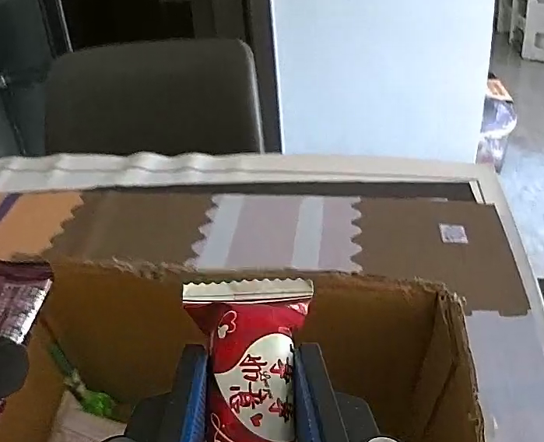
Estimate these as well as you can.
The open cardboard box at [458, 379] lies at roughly 7.2 inches from the camera.
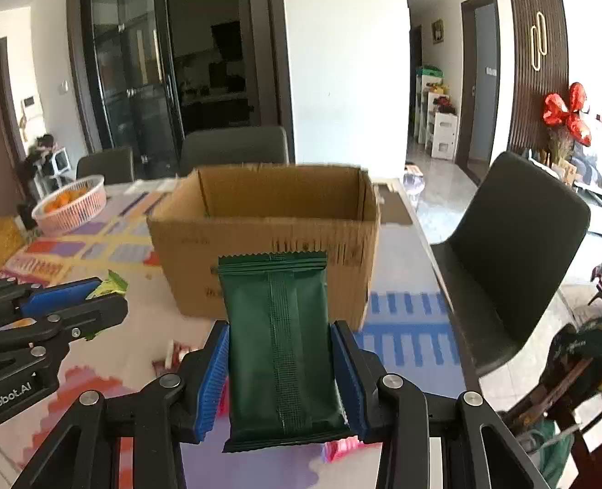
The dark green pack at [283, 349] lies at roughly 4.3 inches from the camera.
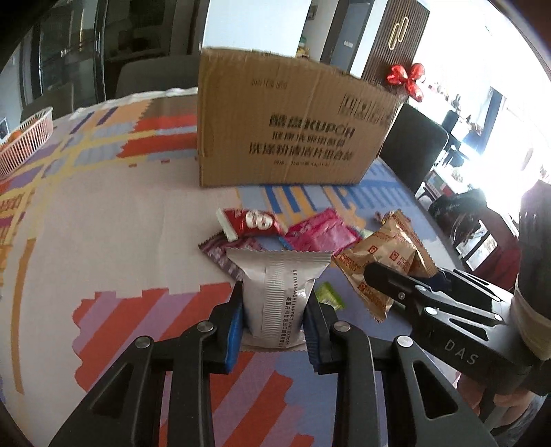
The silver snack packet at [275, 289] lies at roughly 3.8 inches from the camera.
